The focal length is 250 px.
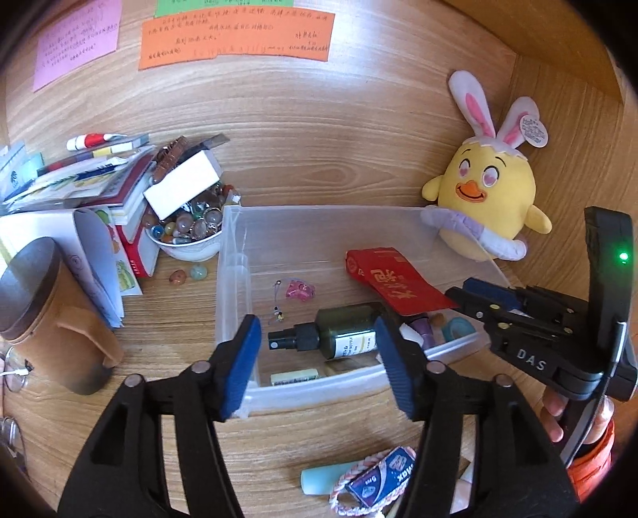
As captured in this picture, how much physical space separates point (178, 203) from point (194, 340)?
0.418ft

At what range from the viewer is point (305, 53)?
0.196 metres

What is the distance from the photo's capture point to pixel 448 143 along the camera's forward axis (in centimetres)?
32.0

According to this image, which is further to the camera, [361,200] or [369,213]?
[361,200]

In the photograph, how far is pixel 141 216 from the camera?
201 mm

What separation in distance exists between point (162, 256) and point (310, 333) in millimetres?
206

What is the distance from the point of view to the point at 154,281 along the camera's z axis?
0.226 meters

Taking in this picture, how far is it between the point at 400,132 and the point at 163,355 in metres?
0.381

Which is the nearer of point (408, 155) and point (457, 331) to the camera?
point (457, 331)

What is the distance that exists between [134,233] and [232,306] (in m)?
0.143

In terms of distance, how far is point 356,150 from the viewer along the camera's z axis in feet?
0.985

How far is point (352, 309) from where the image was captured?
0.616 feet

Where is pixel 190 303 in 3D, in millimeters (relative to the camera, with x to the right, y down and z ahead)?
(-127, 46, 218)

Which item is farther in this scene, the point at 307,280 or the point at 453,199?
the point at 453,199

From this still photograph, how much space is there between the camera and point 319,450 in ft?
0.463

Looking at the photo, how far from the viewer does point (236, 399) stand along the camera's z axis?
72 millimetres

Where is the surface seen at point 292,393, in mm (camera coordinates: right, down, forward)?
(-13, 68, 109)

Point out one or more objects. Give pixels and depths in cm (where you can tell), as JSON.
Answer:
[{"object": "clear bin", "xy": [319, 392]}, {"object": "dark spray bottle", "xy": [335, 333], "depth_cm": 17.0}]
